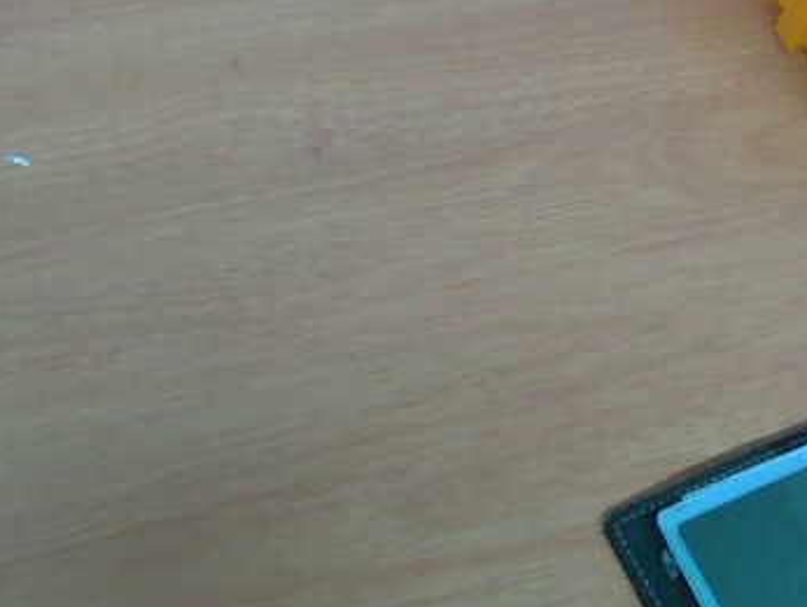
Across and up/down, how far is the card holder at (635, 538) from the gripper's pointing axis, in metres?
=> 0.065 m right and 0.120 m down.
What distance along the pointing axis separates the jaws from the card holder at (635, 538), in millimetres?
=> About 126 mm.
